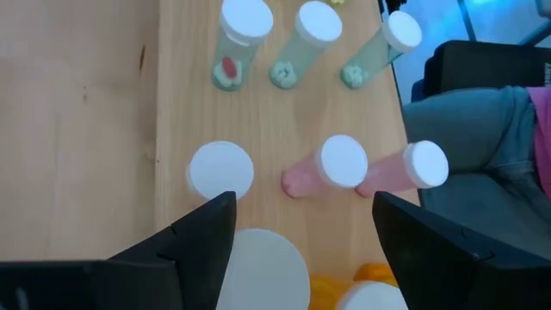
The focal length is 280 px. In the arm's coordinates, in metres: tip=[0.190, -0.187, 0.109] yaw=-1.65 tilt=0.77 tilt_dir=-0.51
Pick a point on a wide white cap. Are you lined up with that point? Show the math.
Wide white cap: pixel (220, 169)
Going straight down, the gripper lands at: (249, 224)
Gap right in the image ~ -0.031 m
Gap up in the image ~ 0.015 m
Image right, in the arm's axes = (cos(yaw), sin(yaw)) = (cos(-1.65), sin(-1.65)) = (-0.079, -0.997)
Image up, in the arm's axes = (-sin(yaw), cos(yaw)) = (0.997, -0.079)
Move = gap right * image right + gap up * image up = -0.031 * (-0.079, -0.997) + 0.015 * (0.997, -0.079) = (0.017, 0.030) m
Target = tip + move = (0.190, -0.187) + (0.017, 0.030) = (0.207, -0.157) m
Length of the move = sqrt(0.017**2 + 0.030**2) = 0.034 m
Lined up (within 0.02 m)? 0.034 >= 0.02, so no
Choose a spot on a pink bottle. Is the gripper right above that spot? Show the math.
Pink bottle: pixel (414, 168)
Going straight down, the gripper lands at: (249, 224)
Gap right in the image ~ 0.072 m
Gap up in the image ~ 0.026 m
Image right, in the arm's axes = (cos(yaw), sin(yaw)) = (cos(-1.65), sin(-1.65)) = (-0.079, -0.997)
Image up, in the arm's axes = (-sin(yaw), cos(yaw)) = (0.997, -0.079)
Move = gap right * image right + gap up * image up = 0.072 * (-0.079, -0.997) + 0.026 * (0.997, -0.079) = (0.020, -0.074) m
Target = tip + move = (0.190, -0.187) + (0.020, -0.074) = (0.210, -0.261) m
Length of the move = sqrt(0.020**2 + (-0.074)**2) = 0.077 m
Lined up (within 0.02 m)? 0.077 >= 0.02, so no
